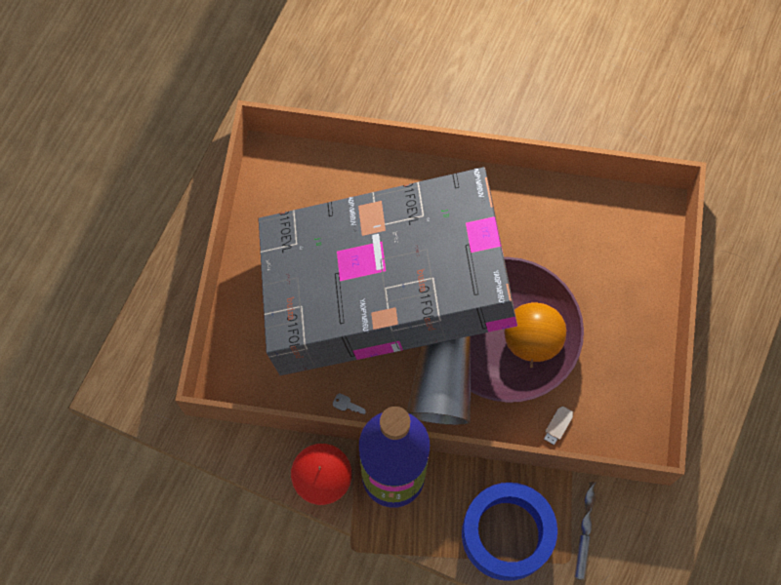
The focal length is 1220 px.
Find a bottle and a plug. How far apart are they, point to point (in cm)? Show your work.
Bottle: pixel (393, 457), depth ~ 127.0 cm
Plug: pixel (558, 425), depth ~ 149.9 cm
Offset in the image plane ~ 20.3 cm
Depth offset = 149.9 - 127.0 = 22.9 cm
Straight-line distance = sqrt(offset in the image plane**2 + depth offset**2) = sqrt(20.3**2 + 22.9**2) = 30.6 cm
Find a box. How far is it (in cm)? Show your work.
Location: (383, 273)
Edges: (263, 296), (500, 246)
Span in the image = sqrt((500 - 263)**2 + (296 - 246)**2) = 242 px
Real span ~ 28.5 cm
Distance from the camera = focal length * real span / span in the image = 1220 * 28.5 / 242 = 143.7 cm
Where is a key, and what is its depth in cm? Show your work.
Location: (347, 404)
Edges: (334, 399), (364, 413)
Span in the image = sqrt((364 - 334)**2 + (413 - 399)**2) = 33 px
Real span ~ 4.1 cm
Distance from the camera = focal length * real span / span in the image = 1220 * 4.1 / 33 = 151.6 cm
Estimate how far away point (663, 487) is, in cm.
148.6
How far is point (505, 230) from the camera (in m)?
1.59
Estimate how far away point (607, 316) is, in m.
1.55
